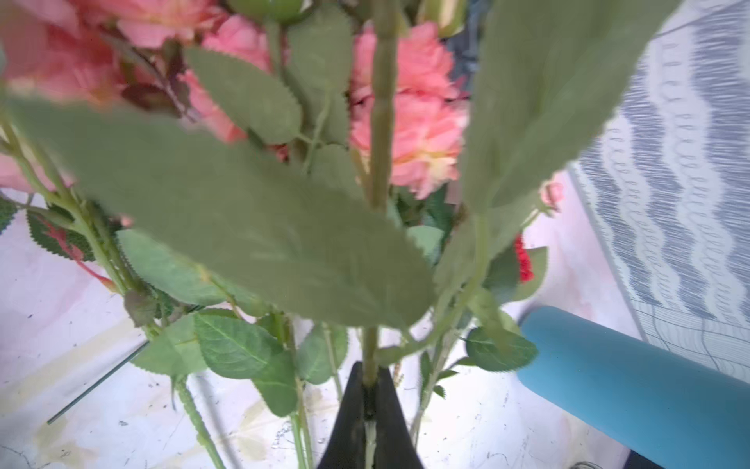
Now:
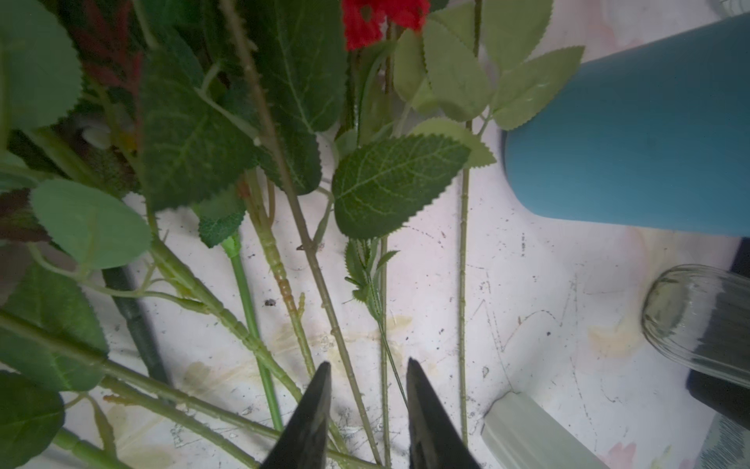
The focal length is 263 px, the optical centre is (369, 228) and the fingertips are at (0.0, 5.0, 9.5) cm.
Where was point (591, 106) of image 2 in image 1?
[575, 344]
